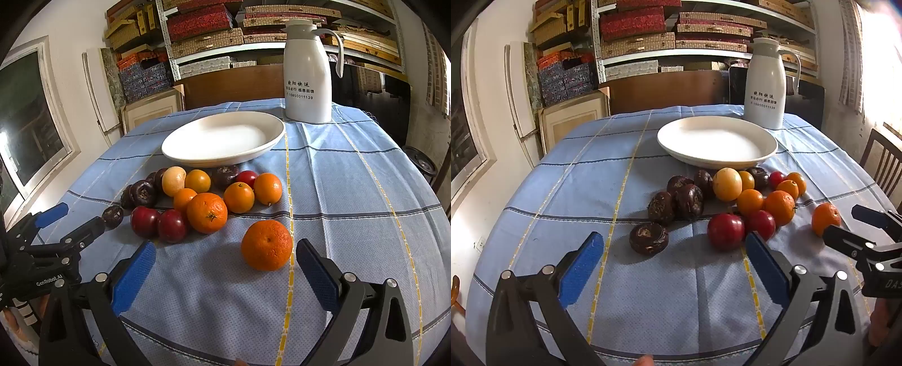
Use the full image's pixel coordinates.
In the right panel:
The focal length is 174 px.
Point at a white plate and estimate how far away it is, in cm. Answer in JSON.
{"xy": [717, 141], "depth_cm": 37.9}
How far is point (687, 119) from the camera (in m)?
0.435
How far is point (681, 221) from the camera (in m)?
0.215
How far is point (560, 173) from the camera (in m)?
0.325
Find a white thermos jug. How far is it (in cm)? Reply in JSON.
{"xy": [766, 85], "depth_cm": 39.1}
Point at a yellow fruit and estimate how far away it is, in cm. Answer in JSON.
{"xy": [727, 184], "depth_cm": 20.7}
